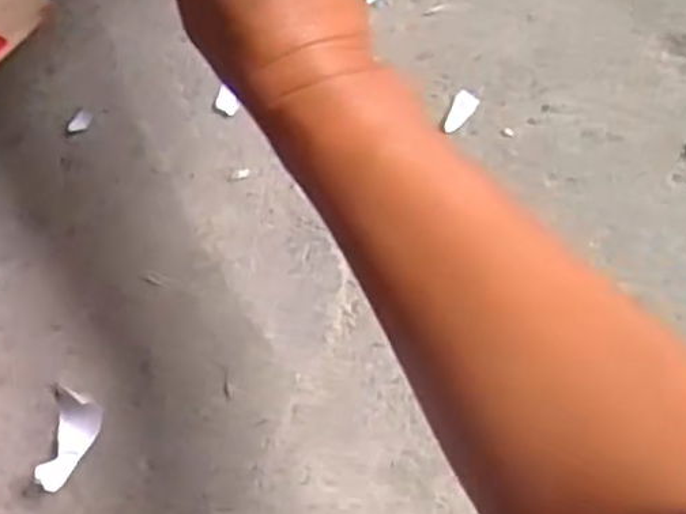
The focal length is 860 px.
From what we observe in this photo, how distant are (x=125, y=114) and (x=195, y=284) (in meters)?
0.099

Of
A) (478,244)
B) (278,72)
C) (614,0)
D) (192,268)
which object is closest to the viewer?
(478,244)

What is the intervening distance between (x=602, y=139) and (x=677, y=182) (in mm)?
43

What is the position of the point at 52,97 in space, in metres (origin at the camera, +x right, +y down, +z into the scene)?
(-0.158, -0.087, 0.475)

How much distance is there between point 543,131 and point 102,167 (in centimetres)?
23.6

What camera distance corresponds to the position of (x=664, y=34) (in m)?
0.423

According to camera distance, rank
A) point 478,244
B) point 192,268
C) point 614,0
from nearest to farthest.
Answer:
1. point 478,244
2. point 614,0
3. point 192,268

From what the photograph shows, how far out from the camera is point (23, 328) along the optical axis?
1.586 ft

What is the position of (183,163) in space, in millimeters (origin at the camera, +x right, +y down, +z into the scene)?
(-86, -50, 467)

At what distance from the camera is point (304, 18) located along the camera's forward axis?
0.302 metres

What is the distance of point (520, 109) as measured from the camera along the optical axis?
43.9 centimetres

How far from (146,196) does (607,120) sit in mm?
245

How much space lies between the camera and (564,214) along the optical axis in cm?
43.8

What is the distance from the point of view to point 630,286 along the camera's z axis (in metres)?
0.432

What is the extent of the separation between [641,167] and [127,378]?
11.67 inches

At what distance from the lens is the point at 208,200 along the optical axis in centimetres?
46.6

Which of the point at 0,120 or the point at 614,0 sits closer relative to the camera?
the point at 614,0

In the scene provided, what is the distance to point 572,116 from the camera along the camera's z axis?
1.426 ft

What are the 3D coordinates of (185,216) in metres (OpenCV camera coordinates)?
(-0.085, -0.022, 0.469)

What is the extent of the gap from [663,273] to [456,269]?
8.15 inches

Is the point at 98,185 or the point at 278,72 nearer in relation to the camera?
the point at 278,72

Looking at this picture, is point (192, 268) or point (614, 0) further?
point (192, 268)

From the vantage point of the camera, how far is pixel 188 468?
0.477m
